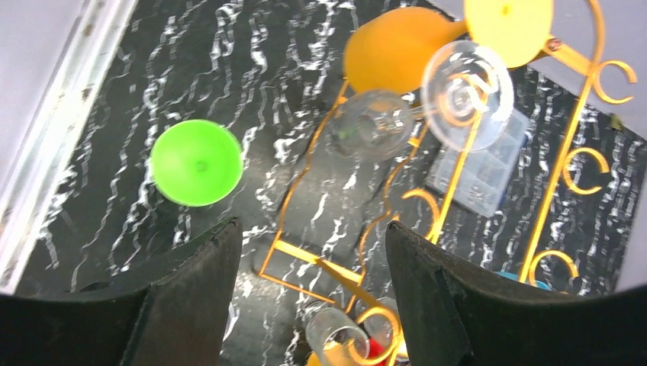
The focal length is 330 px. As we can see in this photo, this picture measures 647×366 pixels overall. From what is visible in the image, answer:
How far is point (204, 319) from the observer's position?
0.10 metres

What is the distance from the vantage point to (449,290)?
7.8 centimetres

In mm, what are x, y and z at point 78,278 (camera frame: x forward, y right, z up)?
(431, -315, -122)

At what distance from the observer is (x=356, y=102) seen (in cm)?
30.4

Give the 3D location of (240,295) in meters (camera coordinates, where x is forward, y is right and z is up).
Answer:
(0.495, -0.116, -0.164)

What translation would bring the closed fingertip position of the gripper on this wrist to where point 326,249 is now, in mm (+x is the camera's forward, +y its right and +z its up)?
(386, 17, -85)

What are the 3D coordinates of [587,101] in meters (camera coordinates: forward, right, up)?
(0.710, 0.589, 0.186)

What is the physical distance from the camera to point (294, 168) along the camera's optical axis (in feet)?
1.70

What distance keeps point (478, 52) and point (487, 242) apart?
525 mm

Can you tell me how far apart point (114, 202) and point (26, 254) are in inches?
4.67

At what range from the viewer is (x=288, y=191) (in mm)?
514

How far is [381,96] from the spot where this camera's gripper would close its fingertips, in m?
0.18

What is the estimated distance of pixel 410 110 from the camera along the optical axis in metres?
0.29

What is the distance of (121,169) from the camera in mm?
443

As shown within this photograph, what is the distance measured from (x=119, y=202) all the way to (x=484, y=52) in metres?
0.46

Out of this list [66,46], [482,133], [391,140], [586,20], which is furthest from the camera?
[586,20]

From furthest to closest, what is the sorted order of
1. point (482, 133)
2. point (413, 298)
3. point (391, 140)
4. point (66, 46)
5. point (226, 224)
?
point (66, 46), point (391, 140), point (482, 133), point (226, 224), point (413, 298)

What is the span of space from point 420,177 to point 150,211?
0.44 meters

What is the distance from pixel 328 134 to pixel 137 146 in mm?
278

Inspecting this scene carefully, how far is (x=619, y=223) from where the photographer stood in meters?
0.75

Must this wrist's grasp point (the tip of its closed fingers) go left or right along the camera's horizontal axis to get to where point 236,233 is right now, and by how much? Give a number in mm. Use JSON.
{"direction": "left", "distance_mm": 32}

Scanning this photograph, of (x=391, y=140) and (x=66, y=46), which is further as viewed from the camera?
(x=66, y=46)

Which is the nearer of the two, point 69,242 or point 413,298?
point 413,298

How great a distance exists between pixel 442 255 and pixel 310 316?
472 millimetres

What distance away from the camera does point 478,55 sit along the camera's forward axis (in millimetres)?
207

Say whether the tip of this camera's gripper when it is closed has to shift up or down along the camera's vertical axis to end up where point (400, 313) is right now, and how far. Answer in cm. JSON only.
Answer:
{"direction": "down", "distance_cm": 2.9}
